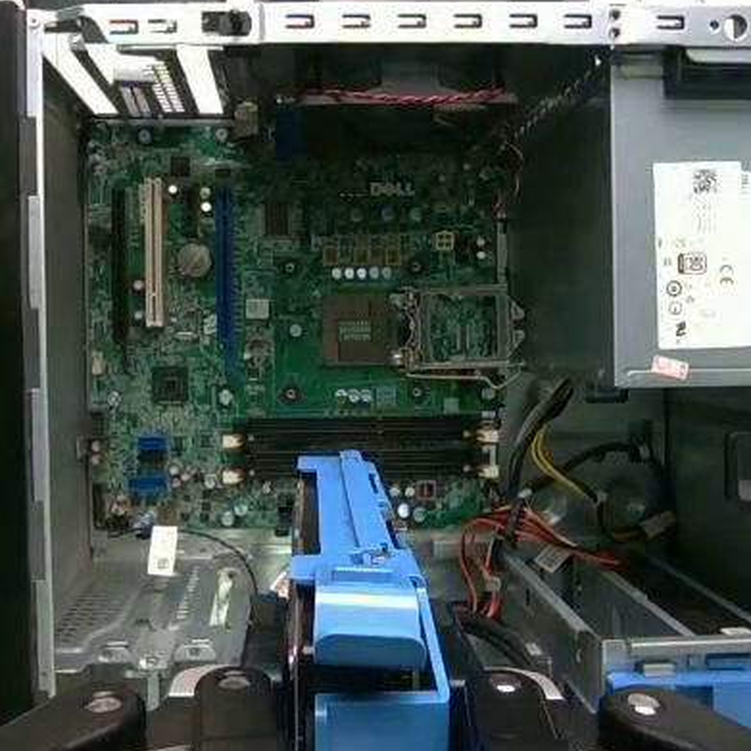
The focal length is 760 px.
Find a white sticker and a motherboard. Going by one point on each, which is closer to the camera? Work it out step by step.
White sticker: pixel (702, 200), depth ≈ 31.5 cm
Motherboard: pixel (292, 306), depth ≈ 45.1 cm
Depths: 31.5 < 45.1
Closer to the camera: white sticker
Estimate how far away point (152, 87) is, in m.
0.372
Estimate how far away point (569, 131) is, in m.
0.359
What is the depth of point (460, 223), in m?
0.453
